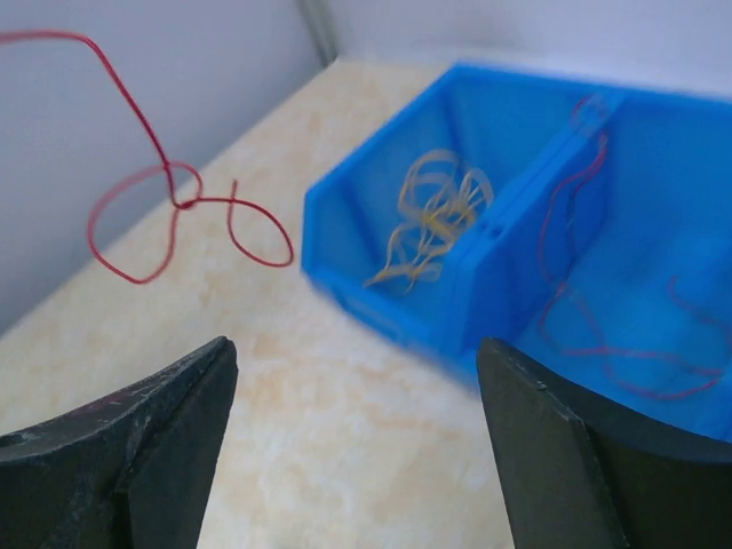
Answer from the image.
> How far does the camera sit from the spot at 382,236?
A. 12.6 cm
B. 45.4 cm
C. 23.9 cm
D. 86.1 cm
B.
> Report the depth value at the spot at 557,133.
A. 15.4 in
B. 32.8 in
A.
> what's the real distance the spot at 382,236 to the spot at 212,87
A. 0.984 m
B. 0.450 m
B.
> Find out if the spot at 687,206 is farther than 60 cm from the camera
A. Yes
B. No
B.
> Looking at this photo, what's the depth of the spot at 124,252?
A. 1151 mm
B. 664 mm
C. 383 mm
B.
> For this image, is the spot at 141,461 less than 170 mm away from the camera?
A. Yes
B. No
A.
